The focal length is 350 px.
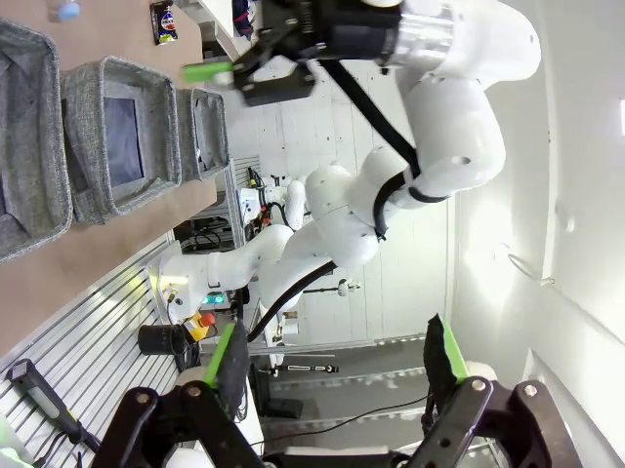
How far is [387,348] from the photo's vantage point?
3.924m

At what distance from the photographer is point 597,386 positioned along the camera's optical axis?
1.392 metres

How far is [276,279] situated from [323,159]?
285.0 cm

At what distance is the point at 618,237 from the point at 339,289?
2412 millimetres

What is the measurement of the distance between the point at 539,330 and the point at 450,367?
8.292 ft

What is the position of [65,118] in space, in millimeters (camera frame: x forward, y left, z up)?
(353, 317, 153)

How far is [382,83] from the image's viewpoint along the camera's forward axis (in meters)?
3.384

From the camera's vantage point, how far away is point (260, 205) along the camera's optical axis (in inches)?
84.00

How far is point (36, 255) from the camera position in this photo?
1.106 feet

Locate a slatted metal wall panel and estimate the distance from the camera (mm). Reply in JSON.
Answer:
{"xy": [89, 341], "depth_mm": 601}

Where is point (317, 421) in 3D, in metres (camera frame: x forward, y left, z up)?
(3.012, -0.019, -1.705)

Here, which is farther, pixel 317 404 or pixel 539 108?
pixel 317 404

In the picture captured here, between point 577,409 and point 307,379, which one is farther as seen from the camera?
point 307,379

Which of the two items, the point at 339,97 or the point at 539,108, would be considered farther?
the point at 339,97

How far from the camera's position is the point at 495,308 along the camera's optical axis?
8.948 feet

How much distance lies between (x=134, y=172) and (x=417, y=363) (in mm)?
3709

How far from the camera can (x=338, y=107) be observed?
3.445m

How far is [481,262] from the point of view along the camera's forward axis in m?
2.990

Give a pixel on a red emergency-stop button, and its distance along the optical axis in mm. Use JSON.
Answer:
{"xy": [203, 323], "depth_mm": 1060}
